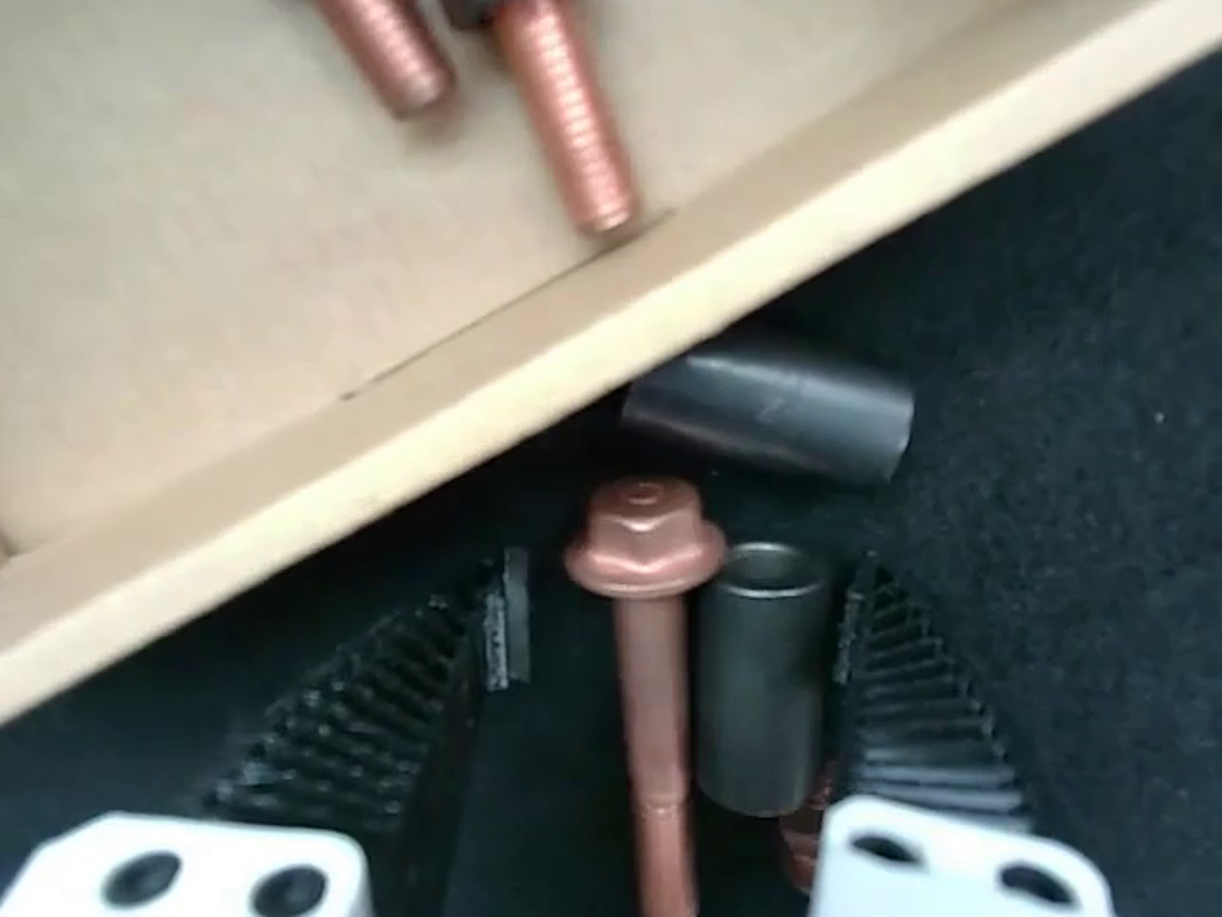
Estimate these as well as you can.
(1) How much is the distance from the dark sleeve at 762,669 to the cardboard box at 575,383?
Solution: I get 2.1 in.
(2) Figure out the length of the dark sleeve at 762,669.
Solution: About 1.5 in.
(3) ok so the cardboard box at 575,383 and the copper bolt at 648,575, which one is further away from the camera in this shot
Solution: The copper bolt is the more distant one.
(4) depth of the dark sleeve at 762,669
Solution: Roughly 4.5 in from the viewpoint.
